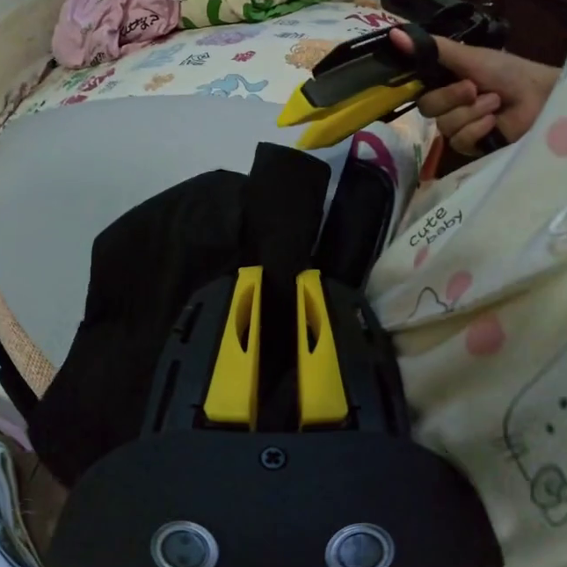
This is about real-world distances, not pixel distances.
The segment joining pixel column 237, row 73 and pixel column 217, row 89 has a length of 7.8 cm.
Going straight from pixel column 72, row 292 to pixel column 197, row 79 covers 52.8 cm.
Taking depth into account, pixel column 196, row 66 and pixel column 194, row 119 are 27.5 cm apart.
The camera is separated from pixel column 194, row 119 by 37.9 cm.
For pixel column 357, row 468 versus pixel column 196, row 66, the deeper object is pixel column 196, row 66.
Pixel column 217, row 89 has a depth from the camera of 41.8 cm.
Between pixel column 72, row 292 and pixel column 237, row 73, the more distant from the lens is pixel column 237, row 73.
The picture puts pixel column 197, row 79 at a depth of 43.8 cm.
